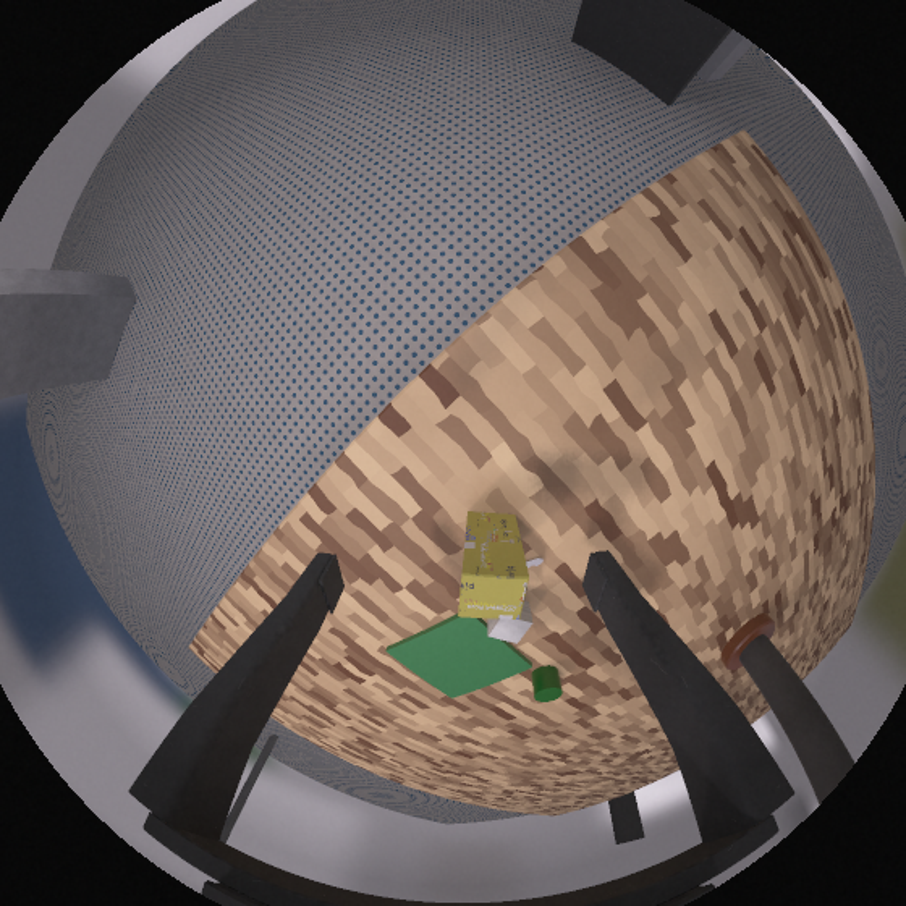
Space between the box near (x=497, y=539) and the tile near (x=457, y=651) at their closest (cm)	5.9
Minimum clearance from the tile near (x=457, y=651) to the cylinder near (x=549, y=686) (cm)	1.2
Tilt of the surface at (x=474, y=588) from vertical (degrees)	90
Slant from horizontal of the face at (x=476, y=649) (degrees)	0
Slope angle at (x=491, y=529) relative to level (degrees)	90
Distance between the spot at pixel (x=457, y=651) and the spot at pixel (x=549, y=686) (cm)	9.6
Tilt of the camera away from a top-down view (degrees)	15
